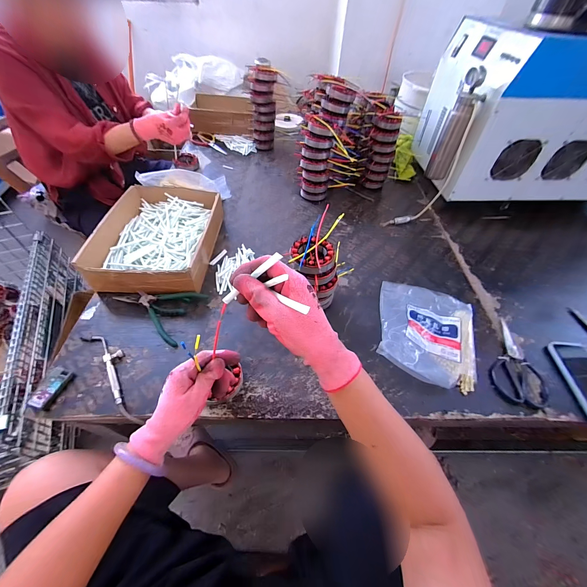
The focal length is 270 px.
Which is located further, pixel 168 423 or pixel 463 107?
pixel 463 107

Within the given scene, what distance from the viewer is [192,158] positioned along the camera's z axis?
0.960 meters

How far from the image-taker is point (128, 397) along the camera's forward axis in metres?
0.471

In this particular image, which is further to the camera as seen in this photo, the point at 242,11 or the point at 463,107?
the point at 242,11

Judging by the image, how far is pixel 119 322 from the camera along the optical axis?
568 mm

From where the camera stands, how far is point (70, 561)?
0.880 feet

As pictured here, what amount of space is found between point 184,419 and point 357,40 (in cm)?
154.7

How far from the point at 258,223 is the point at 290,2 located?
57.27 inches

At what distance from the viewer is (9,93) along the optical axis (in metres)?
0.671

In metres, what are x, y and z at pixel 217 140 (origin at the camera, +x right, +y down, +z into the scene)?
(-0.312, -0.628, 1.102)

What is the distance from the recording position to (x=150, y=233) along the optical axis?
0.707 metres

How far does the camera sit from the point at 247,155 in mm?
1065

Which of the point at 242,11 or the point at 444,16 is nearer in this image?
the point at 444,16

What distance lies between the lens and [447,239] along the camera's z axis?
0.783 metres

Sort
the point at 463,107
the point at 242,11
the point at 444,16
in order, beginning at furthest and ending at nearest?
the point at 242,11, the point at 444,16, the point at 463,107

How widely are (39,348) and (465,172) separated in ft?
4.495

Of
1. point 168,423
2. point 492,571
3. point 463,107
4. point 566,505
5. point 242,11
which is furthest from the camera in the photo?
point 242,11

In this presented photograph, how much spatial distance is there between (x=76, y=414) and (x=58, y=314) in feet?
2.245

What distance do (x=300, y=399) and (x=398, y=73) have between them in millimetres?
1501

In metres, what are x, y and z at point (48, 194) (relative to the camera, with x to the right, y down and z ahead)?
(-0.873, -0.352, 0.953)

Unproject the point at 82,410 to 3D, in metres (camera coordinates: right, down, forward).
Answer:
(-0.361, 0.199, 0.457)

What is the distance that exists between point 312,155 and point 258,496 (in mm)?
1061

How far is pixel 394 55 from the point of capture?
1.238m
